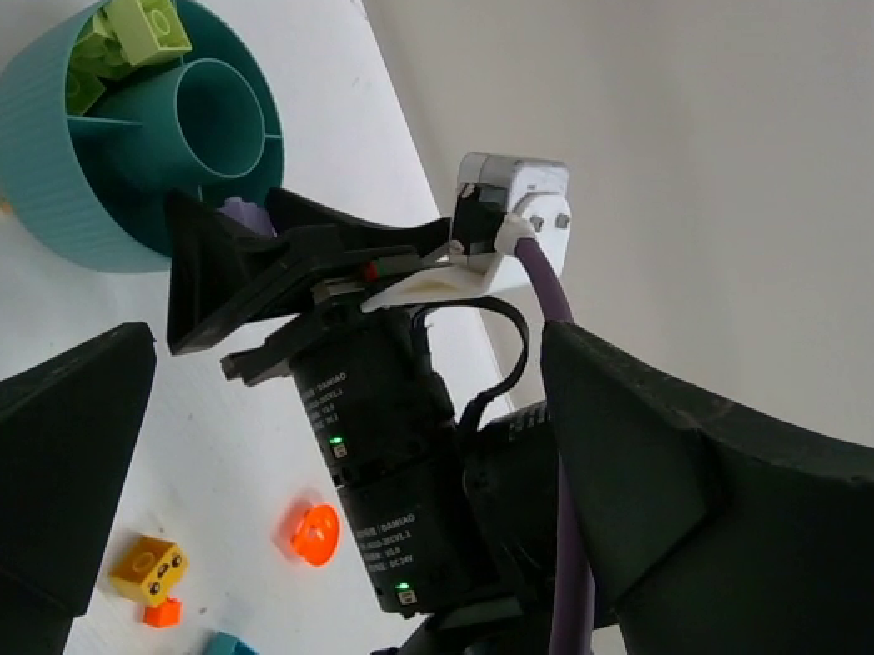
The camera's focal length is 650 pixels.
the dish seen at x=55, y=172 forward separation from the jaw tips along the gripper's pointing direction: 14.2 cm
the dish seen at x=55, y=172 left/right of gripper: Left
